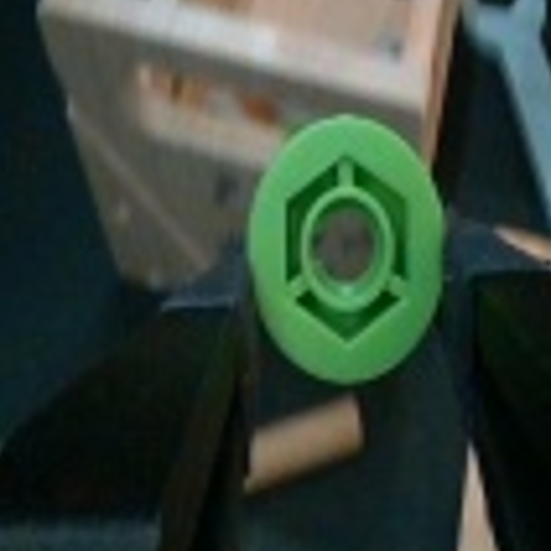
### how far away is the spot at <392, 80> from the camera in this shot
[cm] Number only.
24.3

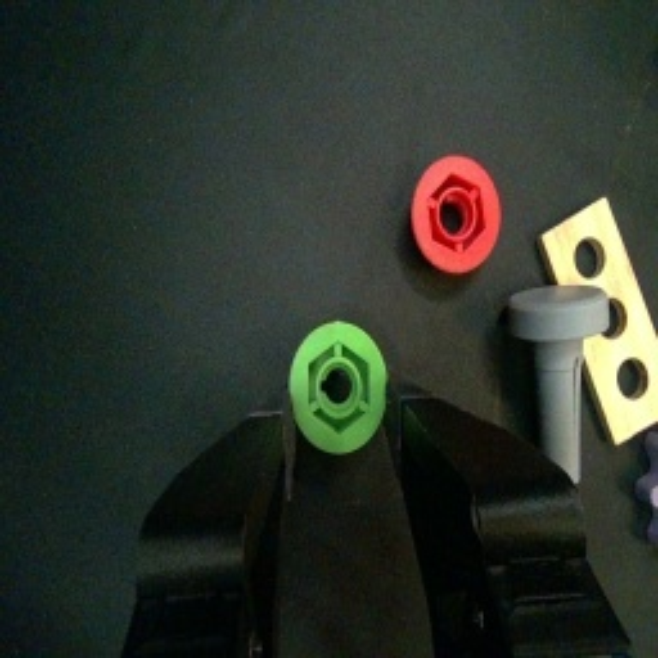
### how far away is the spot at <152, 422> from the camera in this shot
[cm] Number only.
17.7

